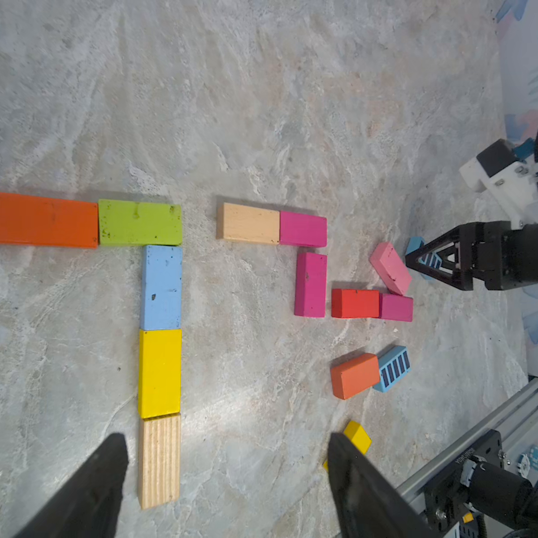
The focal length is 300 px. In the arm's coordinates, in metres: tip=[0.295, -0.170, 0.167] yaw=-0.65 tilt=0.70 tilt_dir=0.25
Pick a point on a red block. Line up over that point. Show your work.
Red block: pixel (353, 303)
Going straight down, the gripper lands at: (139, 357)
Error right in the image ≈ 0.222 m
Error up in the image ≈ 0.033 m
Image right, in the arm's axes = (cos(yaw), sin(yaw)) = (cos(-0.65), sin(-0.65)) = (0.796, -0.605)
Image up, in the arm's axes = (-sin(yaw), cos(yaw)) = (0.605, 0.796)
Move = error right · image right + error up · image up = 0.222 · (0.796, -0.605) + 0.033 · (0.605, 0.796) = (0.197, -0.108) m
New position = tip + move = (0.295, -0.170) + (0.197, -0.108) = (0.492, -0.278) m
Distance to move = √(0.197² + (-0.108)²) = 0.225 m
Already lined up (within 0.02 m)? 0.225 ≥ 0.02, so no
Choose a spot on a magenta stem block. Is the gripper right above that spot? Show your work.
Magenta stem block: pixel (302, 228)
Going straight down, the gripper lands at: (139, 357)
Error right in the image ≈ 0.153 m
Error up in the image ≈ 0.103 m
Image right, in the arm's axes = (cos(yaw), sin(yaw)) = (cos(-0.65), sin(-0.65)) = (0.796, -0.605)
Image up, in the arm's axes = (-sin(yaw), cos(yaw)) = (0.605, 0.796)
Move = error right · image right + error up · image up = 0.153 · (0.796, -0.605) + 0.103 · (0.605, 0.796) = (0.184, -0.011) m
New position = tip + move = (0.295, -0.170) + (0.184, -0.011) = (0.479, -0.181) m
Distance to move = √(0.184² + (-0.011)²) = 0.184 m
Lined up (within 0.02 m)? 0.184 ≥ 0.02, so no
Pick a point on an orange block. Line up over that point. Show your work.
Orange block: pixel (36, 221)
Going straight down, the gripper lands at: (139, 357)
Error right in the image ≈ -0.067 m
Error up in the image ≈ 0.090 m
Image right, in the arm's axes = (cos(yaw), sin(yaw)) = (cos(-0.65), sin(-0.65)) = (0.796, -0.605)
Image up, in the arm's axes = (-sin(yaw), cos(yaw)) = (0.605, 0.796)
Move = error right · image right + error up · image up = -0.067 · (0.796, -0.605) + 0.090 · (0.605, 0.796) = (0.001, 0.112) m
New position = tip + move = (0.295, -0.170) + (0.001, 0.112) = (0.296, -0.058) m
Distance to move = √(0.001² + 0.112²) = 0.112 m
Already lined up (within 0.02 m)? 0.112 ≥ 0.02, so no
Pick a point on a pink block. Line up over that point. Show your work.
Pink block: pixel (311, 279)
Going straight down, the gripper lands at: (139, 357)
Error right in the image ≈ 0.164 m
Error up in the image ≈ 0.057 m
Image right, in the arm's axes = (cos(yaw), sin(yaw)) = (cos(-0.65), sin(-0.65)) = (0.796, -0.605)
Image up, in the arm's axes = (-sin(yaw), cos(yaw)) = (0.605, 0.796)
Move = error right · image right + error up · image up = 0.164 · (0.796, -0.605) + 0.057 · (0.605, 0.796) = (0.165, -0.054) m
New position = tip + move = (0.295, -0.170) + (0.165, -0.054) = (0.460, -0.224) m
Distance to move = √(0.165² + (-0.054)²) = 0.174 m
Already lined up (within 0.02 m)? 0.174 ≥ 0.02, so no
